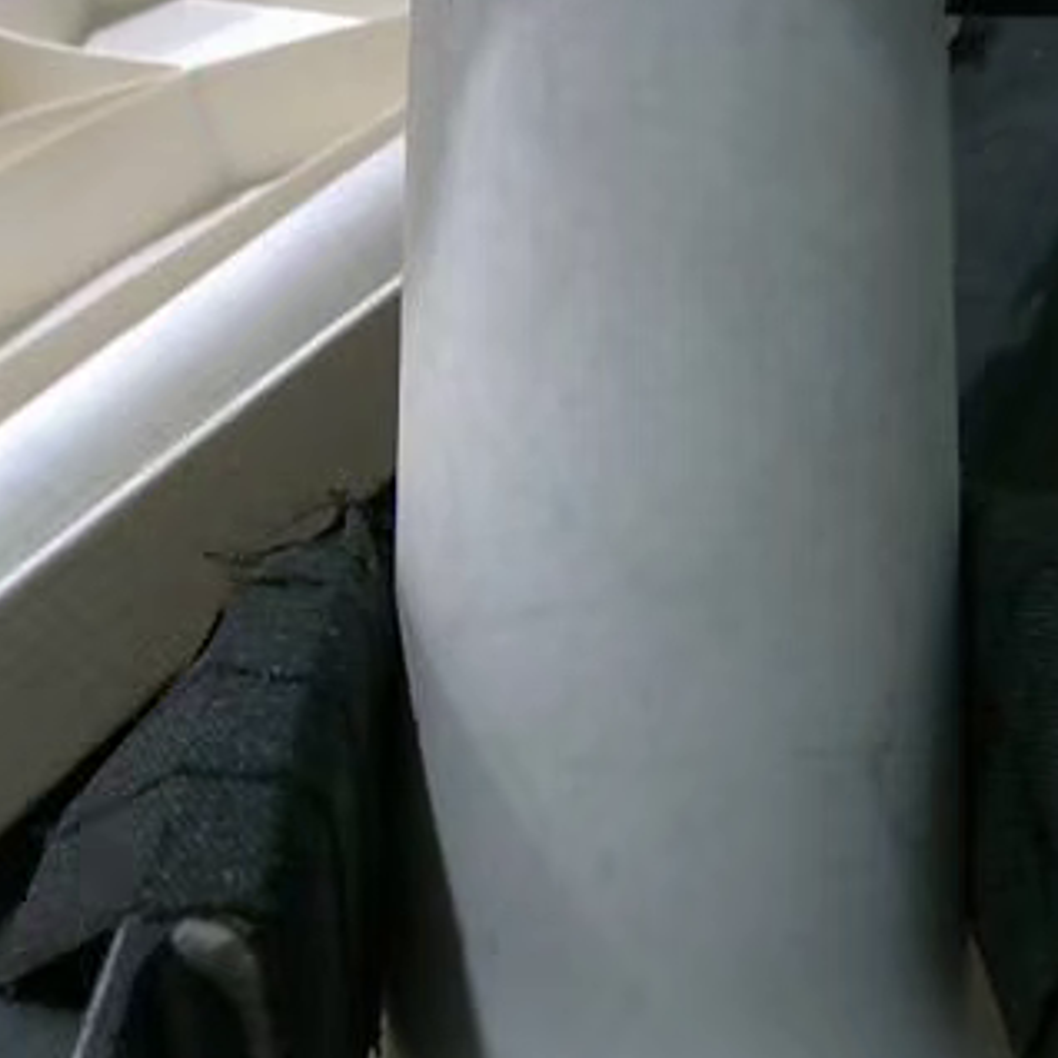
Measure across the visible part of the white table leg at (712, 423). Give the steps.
Physical span ≈ 3.5 cm
Edge pixels: (401, 446), (955, 406)
Span in the image = √((955 − 401)² + (446 − 406)²) = 555 px
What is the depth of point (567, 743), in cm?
7.6
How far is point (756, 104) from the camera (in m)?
0.08
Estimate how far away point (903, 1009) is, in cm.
7.7
